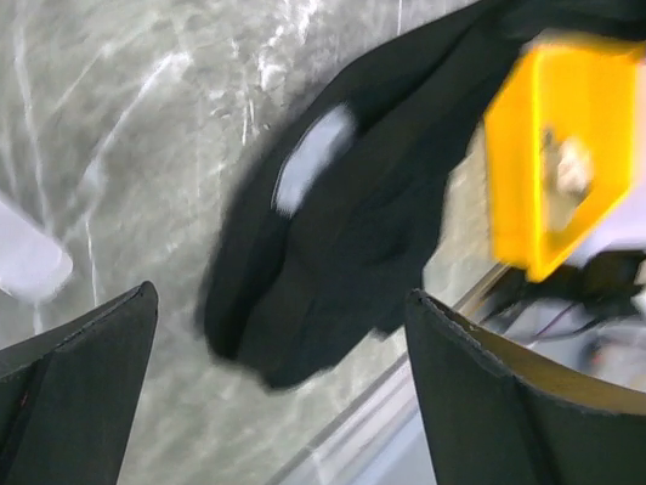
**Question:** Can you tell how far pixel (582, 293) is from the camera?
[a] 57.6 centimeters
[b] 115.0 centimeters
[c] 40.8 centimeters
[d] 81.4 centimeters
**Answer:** a

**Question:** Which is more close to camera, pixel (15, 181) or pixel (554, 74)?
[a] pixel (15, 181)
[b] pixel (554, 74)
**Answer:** a

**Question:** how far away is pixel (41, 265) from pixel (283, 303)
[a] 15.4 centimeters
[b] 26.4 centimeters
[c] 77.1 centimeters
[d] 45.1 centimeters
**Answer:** a

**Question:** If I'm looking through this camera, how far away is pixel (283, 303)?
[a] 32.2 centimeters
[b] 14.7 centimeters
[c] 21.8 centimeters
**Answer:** a

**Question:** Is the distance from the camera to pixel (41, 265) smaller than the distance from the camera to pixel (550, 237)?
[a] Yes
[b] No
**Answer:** a

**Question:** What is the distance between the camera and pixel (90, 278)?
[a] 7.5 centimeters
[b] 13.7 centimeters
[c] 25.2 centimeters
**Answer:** c

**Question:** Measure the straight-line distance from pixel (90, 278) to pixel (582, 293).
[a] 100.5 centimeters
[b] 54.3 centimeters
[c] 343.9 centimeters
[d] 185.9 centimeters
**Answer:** b

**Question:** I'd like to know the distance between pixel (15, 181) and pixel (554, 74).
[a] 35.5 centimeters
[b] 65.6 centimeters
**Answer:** b

